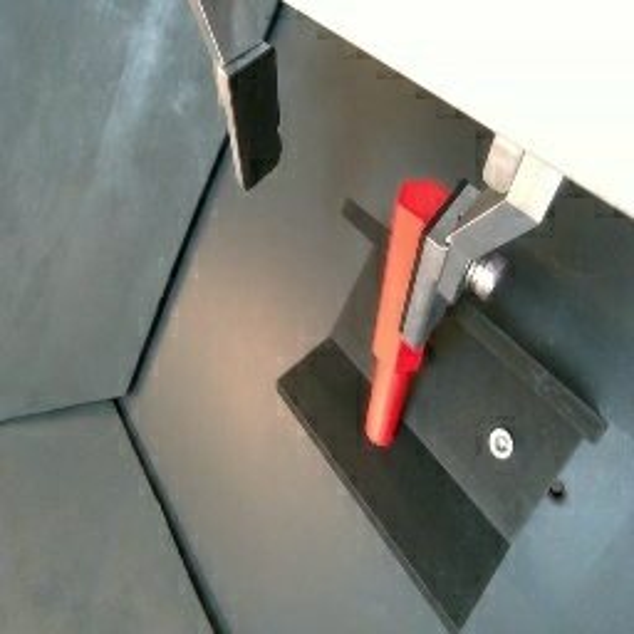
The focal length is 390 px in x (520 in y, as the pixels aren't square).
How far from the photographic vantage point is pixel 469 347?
186 millimetres

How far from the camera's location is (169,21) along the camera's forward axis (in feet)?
0.90

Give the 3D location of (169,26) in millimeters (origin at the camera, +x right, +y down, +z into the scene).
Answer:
(-101, -157, 275)

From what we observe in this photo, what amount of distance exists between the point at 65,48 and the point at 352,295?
250mm

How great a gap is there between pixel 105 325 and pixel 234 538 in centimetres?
17.4

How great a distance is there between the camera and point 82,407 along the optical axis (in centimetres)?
35.5

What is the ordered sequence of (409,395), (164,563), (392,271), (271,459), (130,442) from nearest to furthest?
(392,271) → (409,395) → (271,459) → (164,563) → (130,442)

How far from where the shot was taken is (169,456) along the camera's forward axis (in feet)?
1.04

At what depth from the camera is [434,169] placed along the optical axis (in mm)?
209

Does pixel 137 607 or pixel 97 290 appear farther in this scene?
pixel 97 290

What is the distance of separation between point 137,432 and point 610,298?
34.5cm

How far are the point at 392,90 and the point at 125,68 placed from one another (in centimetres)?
19.6

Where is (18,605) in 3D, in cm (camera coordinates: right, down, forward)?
(-21.0, 15.6, 27.6)

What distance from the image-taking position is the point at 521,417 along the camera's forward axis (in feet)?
0.56

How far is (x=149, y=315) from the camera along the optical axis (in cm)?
32.7

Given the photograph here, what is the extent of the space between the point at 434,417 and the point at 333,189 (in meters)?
0.12

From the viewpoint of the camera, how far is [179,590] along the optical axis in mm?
279

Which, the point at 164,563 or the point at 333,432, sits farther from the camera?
the point at 164,563

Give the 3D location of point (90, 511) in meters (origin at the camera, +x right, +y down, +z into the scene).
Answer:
(-0.177, 0.118, 0.308)

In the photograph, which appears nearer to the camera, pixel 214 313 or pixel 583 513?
pixel 583 513

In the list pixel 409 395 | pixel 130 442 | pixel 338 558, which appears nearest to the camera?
pixel 409 395

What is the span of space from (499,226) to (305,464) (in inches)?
7.20

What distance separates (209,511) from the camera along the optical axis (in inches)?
11.30
